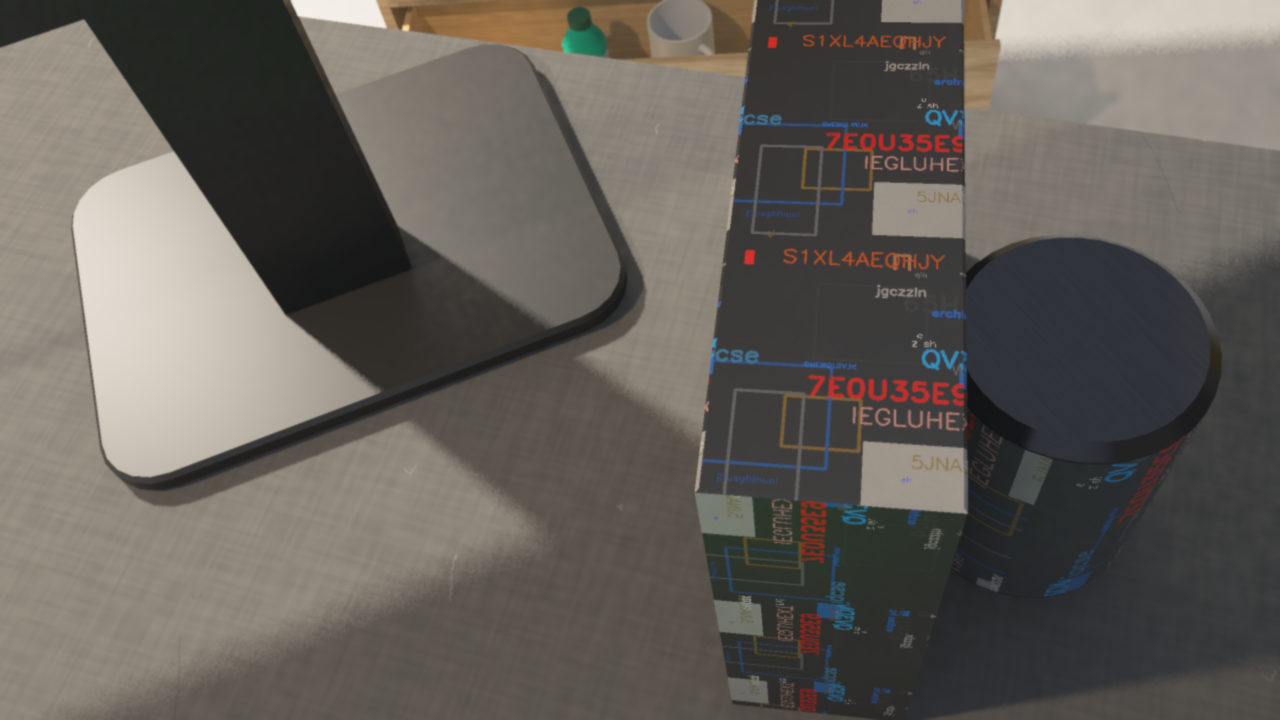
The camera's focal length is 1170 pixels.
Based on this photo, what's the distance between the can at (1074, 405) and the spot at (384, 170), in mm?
321

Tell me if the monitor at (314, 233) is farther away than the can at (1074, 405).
Yes.

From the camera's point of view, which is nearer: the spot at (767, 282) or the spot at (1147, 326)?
spot at (767, 282)

